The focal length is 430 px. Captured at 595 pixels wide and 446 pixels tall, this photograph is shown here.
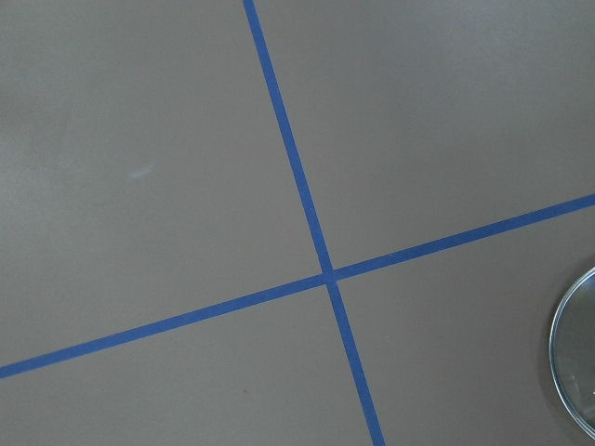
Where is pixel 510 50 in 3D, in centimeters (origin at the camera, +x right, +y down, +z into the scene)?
(20.4, -16.7, 41.2)

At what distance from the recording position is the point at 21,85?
42.3 cm

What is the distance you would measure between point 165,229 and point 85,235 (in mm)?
75

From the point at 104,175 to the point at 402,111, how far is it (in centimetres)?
28.8

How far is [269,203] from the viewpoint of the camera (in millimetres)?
402

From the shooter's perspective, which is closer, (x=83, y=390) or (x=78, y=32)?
(x=83, y=390)

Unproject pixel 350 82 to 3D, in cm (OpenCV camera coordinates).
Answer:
(5.0, -13.7, 41.3)

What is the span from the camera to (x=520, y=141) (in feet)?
1.318

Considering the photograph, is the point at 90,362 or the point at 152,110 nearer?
the point at 90,362

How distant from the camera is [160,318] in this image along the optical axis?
15.46 inches

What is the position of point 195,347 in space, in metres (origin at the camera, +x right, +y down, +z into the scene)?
(-0.092, 0.111, 0.389)

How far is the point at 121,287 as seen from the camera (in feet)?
1.302

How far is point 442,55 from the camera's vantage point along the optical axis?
1.357ft

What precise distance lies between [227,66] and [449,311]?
31.0cm

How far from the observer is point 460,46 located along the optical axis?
1.359 feet

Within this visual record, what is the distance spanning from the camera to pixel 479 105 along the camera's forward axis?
0.407 metres

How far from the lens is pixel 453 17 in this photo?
0.418m

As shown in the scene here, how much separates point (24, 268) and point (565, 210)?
19.79 inches

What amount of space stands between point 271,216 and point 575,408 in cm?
31.0

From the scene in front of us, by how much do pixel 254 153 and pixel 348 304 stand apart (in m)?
0.165
